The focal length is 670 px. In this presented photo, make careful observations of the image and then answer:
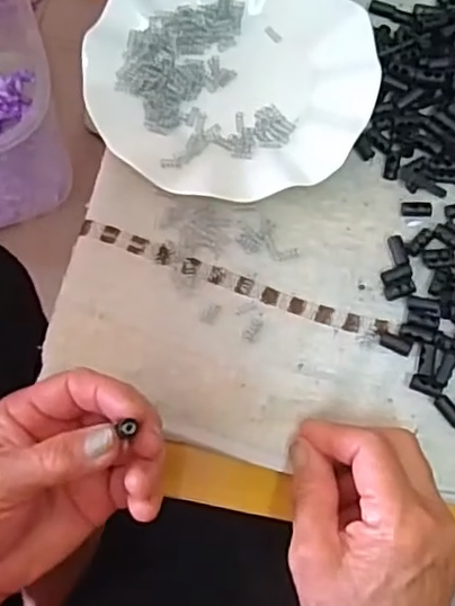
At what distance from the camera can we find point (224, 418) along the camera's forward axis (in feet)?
1.250

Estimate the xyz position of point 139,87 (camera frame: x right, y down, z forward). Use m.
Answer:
(-0.057, -0.138, 0.421)

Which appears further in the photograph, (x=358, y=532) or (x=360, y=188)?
(x=360, y=188)

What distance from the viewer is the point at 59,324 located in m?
0.403

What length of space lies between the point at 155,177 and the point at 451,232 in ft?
0.599

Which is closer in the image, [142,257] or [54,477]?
[54,477]

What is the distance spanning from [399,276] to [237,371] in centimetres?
11.1

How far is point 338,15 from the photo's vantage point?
0.427 m

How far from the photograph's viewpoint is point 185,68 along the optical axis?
1.408 feet

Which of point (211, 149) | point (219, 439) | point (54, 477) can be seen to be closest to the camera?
point (54, 477)

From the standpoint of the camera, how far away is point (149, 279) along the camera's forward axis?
40.4cm

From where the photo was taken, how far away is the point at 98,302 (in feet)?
1.322

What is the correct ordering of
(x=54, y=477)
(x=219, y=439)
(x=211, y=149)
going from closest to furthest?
1. (x=54, y=477)
2. (x=219, y=439)
3. (x=211, y=149)

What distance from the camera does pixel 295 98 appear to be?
0.425 meters

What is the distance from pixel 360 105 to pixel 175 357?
0.635 ft

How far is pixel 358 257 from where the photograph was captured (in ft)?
1.321

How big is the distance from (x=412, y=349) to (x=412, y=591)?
0.133 meters

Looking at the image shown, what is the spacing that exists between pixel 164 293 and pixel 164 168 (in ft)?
0.248

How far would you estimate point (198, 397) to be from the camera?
0.384 m

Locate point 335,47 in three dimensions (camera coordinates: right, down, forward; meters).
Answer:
(0.071, -0.168, 0.426)

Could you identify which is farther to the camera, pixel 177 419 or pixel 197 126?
pixel 197 126

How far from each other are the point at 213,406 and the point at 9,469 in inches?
4.48

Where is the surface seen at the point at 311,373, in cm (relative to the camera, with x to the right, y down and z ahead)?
(4.8, 4.0, 38.5)
